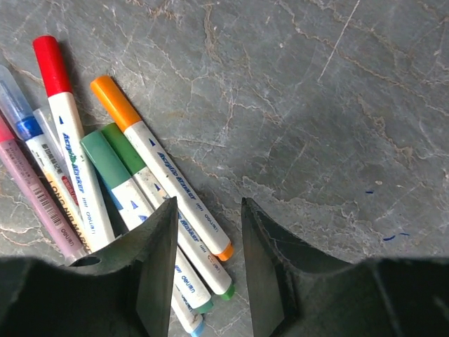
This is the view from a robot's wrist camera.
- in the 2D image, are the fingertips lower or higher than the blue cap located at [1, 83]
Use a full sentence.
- The fingertips are lower in the 2D image.
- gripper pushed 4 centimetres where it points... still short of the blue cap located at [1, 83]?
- yep
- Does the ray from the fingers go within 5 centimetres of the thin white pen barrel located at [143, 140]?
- yep
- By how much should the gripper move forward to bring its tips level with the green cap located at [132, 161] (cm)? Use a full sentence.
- Ignoring sideways offset, the green cap located at [132, 161] is ahead of the fingertips along the gripper's pointing direction by 2.6 centimetres.
